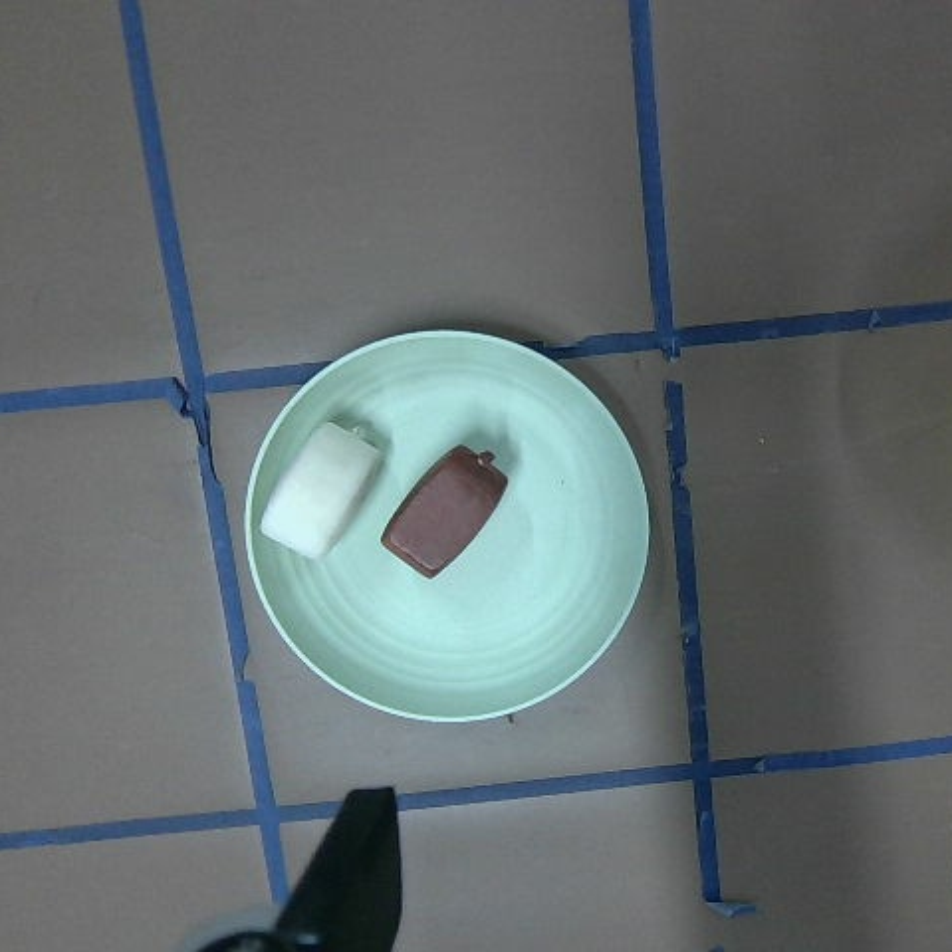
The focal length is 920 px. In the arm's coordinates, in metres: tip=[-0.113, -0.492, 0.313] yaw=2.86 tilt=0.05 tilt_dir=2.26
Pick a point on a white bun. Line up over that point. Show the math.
White bun: at (320, 492)
Spot straight below the gripper: (607, 505)
Error right in the picture: about -0.139 m
Error up in the picture: about 0.015 m
Picture right, in the arm's axes = (cos(yaw), sin(yaw)) = (cos(2.86), sin(2.86)) = (-0.961, 0.278)
Picture up, in the arm's axes = (-sin(yaw), cos(yaw)) = (-0.278, -0.961)
Move = error right * picture right + error up * picture up = -0.139 * (-0.961, 0.278) + 0.015 * (-0.278, -0.961) = (0.129, -0.053) m
Goal = tip + move = (-0.113, -0.492) + (0.129, -0.053) = (0.016, -0.545) m
Distance to move = sqrt(0.129^2 + (-0.053)^2) = 0.139 m
Lined up before moving (within 0.02 m)? 0.139 >= 0.02, so no
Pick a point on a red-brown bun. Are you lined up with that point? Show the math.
Red-brown bun: at (445, 512)
Spot straight below the gripper: (607, 505)
Error right in the picture: about -0.079 m
Error up in the picture: about 0.004 m
Picture right, in the arm's axes = (cos(yaw), sin(yaw)) = (cos(2.86), sin(2.86)) = (-0.961, 0.278)
Picture up, in the arm's axes = (-sin(yaw), cos(yaw)) = (-0.278, -0.961)
Move = error right * picture right + error up * picture up = -0.079 * (-0.961, 0.278) + 0.004 * (-0.278, -0.961) = (0.075, -0.026) m
Goal = tip + move = (-0.113, -0.492) + (0.075, -0.026) = (-0.038, -0.518) m
Distance to move = sqrt(0.075^2 + (-0.026)^2) = 0.079 m
Lined up (within 0.02 m)? 0.079 >= 0.02, so no
